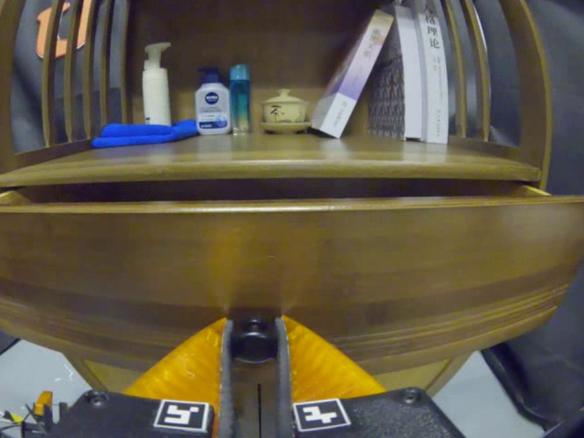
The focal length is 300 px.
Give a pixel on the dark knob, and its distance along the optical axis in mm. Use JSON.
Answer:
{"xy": [254, 338], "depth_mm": 130}

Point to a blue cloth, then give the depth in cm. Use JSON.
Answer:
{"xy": [143, 134], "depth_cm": 37.4}

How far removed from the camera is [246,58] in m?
0.465

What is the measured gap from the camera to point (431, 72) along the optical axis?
0.338m

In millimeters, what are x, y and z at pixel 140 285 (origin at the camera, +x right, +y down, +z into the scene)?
(-81, 43, 144)

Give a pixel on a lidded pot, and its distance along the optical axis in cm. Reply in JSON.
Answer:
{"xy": [285, 109], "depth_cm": 43.7}

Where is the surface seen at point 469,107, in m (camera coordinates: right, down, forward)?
(0.249, -0.170, 0.330)

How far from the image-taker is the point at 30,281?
0.462 feet

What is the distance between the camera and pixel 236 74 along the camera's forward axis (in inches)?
17.25

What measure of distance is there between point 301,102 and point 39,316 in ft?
1.511

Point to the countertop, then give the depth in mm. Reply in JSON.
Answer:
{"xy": [264, 163], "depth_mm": 201}

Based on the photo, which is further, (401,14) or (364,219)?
(401,14)

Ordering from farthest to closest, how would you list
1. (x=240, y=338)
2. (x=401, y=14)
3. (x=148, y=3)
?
(x=148, y=3) → (x=401, y=14) → (x=240, y=338)

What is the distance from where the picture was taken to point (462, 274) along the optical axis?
0.161m

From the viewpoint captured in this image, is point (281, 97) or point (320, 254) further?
point (281, 97)

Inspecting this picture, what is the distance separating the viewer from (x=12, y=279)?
0.457ft

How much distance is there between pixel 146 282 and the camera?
14.4 cm

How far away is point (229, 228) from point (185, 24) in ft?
1.756

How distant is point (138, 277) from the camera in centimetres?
14.2

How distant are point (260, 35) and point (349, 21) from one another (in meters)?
0.177

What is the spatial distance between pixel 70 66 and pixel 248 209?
385 mm
